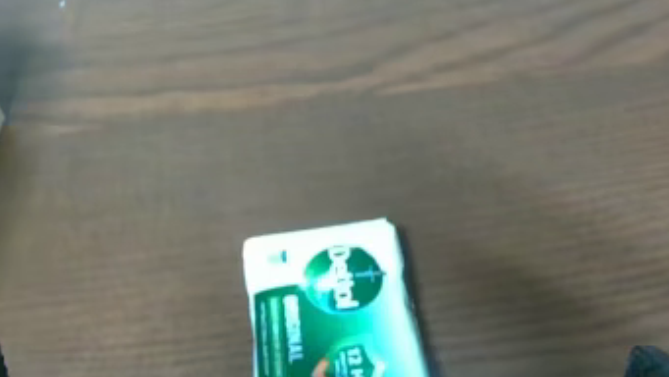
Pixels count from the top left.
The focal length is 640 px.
Question: Quick sanity check: the spot at pixel (485,232) more than 0.1 meters out from the camera? Write 1 for yes and 0 for no.
Answer: 1

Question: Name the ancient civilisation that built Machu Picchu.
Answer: The Inca

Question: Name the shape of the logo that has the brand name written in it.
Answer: A circle

Question: The spot at pixel (271,36): less than 0.5 meters from camera? Write 1 for yes and 0 for no.
Answer: 1

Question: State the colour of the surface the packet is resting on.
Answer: The surface is brown.

Question: Let me know the depth of the spot at pixel (246,87). [meters] Digits only.
Answer: 0.32

Question: Check which of the spot at pixel (579,75) and the green packet at (340,362) is farther from the camera.
Answer: spot at pixel (579,75)

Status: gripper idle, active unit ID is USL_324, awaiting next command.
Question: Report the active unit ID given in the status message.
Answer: The active unit ID is USL_324.

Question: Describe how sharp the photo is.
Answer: Blurry and soft

